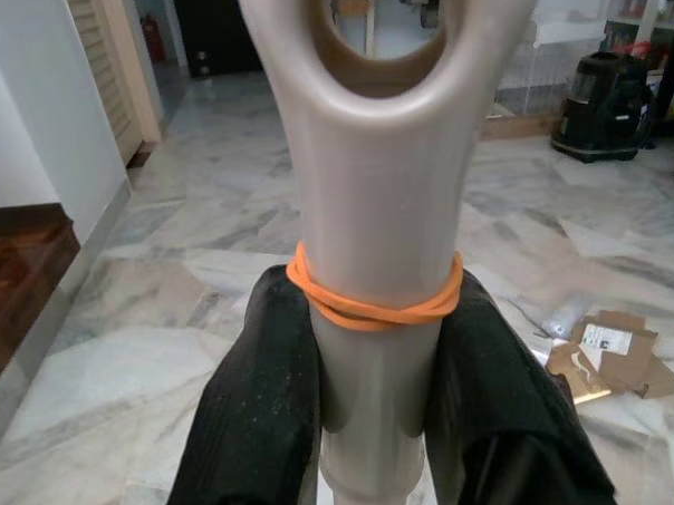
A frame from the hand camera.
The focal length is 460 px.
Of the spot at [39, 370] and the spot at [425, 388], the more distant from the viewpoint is the spot at [39, 370].
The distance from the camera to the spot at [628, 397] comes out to 96.6 centimeters.
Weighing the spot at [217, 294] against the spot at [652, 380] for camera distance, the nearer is the spot at [652, 380].
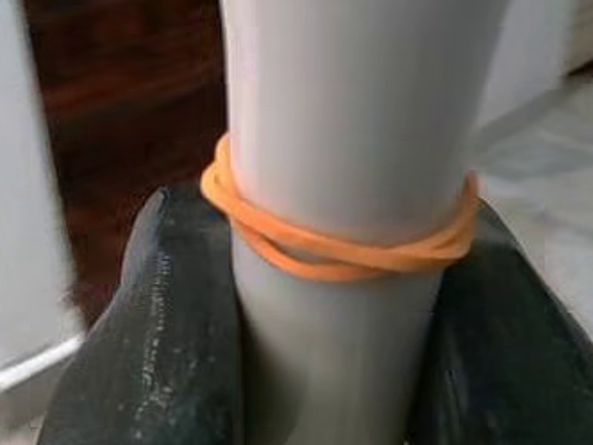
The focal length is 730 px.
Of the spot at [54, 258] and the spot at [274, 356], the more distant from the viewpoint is the spot at [54, 258].
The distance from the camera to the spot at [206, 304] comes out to 6.5 centimeters.
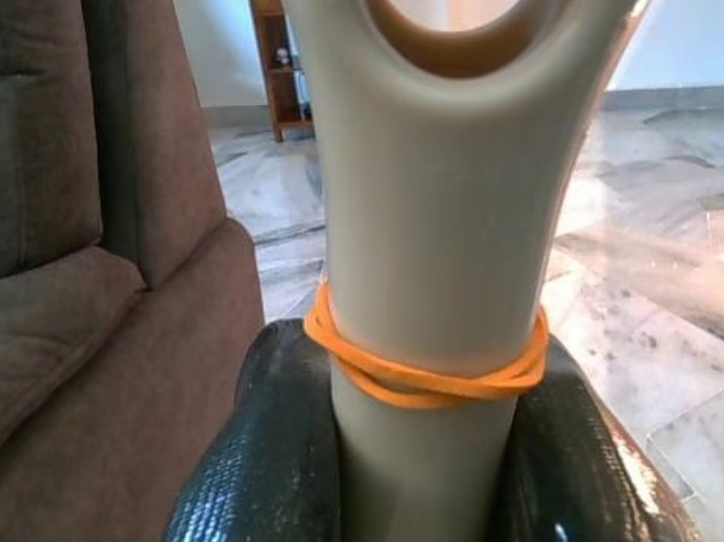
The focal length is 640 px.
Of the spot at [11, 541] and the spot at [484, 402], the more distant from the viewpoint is the spot at [11, 541].
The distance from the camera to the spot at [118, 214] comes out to 73.8 centimeters.
